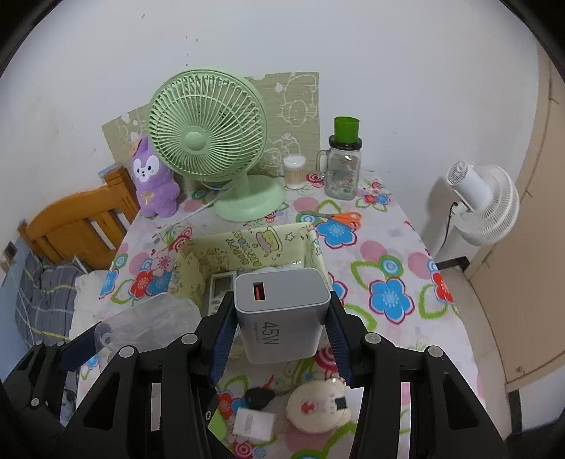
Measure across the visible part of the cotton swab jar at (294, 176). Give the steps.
Physical span ~ 8.7 cm
Opposite edges: (294, 154), (294, 189)
Span in pixels = 189 - 154 = 35 px
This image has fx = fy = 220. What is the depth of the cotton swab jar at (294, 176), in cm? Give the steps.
Distance = focal length * physical span / span in pixels = 220 * 8.7 / 35 = 54.7 cm
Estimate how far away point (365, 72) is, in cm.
38.6
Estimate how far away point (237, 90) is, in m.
0.249
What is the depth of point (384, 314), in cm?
29.4
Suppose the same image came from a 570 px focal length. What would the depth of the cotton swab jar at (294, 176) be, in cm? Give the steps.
Distance = focal length * physical span / span in pixels = 570 * 8.7 / 35 = 141.7 cm
